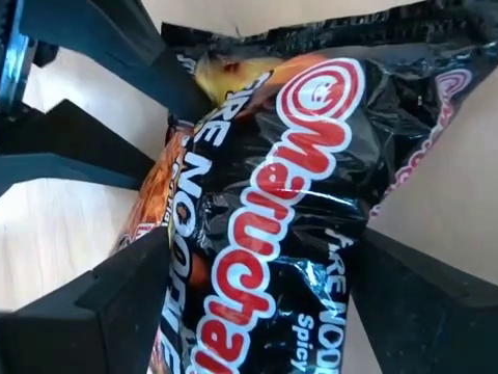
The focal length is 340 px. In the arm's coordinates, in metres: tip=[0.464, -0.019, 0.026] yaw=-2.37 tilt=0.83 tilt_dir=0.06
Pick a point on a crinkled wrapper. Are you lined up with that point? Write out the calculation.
Crinkled wrapper: pixel (303, 165)
Where the gripper would land if lowered straight down: (250, 243)
Gap right in the image ~ 0.028 m
Gap up in the image ~ 0.019 m
Image right, in the arm's axes = (cos(yaw), sin(yaw)) = (cos(-2.37), sin(-2.37)) = (-0.717, -0.697)
Image up, in the arm's axes = (-sin(yaw), cos(yaw)) = (0.697, -0.717)
Move = gap right * image right + gap up * image up = 0.028 * (-0.717, -0.697) + 0.019 * (0.697, -0.717) = (-0.007, -0.033) m
Goal = tip + move = (0.464, -0.019) + (-0.007, -0.033) = (0.457, -0.052) m
Distance to move = sqrt((-0.007)**2 + (-0.033)**2) = 0.034 m
Lined up (within 0.02 m)? 0.034 >= 0.02, so no
